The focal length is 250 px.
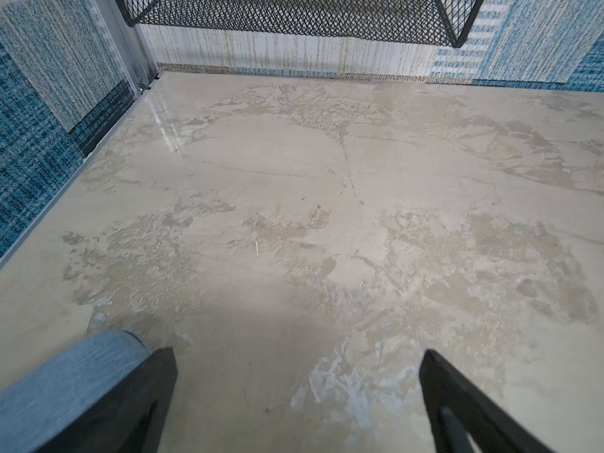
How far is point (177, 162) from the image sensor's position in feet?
0.826

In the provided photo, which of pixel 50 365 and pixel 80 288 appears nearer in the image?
pixel 50 365

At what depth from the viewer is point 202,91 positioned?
33.3cm

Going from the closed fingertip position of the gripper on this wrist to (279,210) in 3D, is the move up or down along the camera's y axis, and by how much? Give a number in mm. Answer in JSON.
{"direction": "up", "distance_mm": 62}

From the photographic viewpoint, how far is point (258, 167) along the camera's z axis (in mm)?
250

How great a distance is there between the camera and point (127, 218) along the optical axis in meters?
0.212

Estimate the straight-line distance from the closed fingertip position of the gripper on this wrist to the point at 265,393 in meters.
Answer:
0.066

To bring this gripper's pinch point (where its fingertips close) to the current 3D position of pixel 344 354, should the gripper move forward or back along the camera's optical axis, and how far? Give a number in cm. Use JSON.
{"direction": "forward", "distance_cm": 6.2}

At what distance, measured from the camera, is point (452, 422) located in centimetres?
8.3

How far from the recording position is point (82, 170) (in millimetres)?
247

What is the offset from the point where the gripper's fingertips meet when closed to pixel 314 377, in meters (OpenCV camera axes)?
(0.010, 0.034, 0.055)

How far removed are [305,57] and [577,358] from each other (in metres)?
0.406

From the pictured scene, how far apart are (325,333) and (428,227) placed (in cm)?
12.0

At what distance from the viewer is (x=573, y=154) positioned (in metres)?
0.269

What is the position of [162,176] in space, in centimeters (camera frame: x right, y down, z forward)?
(-13.5, -4.5, 24.0)

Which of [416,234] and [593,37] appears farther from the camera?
[593,37]

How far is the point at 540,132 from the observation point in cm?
29.1

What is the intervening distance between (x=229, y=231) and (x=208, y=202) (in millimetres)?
38

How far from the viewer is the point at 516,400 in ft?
0.482

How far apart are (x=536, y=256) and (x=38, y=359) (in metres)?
0.346

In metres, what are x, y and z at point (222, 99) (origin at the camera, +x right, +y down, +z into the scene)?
(-0.103, -0.154, 0.322)

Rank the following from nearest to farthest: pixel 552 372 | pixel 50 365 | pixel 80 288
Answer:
1. pixel 50 365
2. pixel 552 372
3. pixel 80 288

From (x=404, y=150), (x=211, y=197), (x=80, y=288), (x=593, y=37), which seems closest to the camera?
(x=80, y=288)

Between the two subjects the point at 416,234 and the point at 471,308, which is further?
the point at 416,234

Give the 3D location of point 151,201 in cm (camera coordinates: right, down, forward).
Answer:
(-13.4, -2.1, 22.2)

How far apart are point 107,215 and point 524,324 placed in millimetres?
321

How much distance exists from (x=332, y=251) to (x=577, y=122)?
345 millimetres
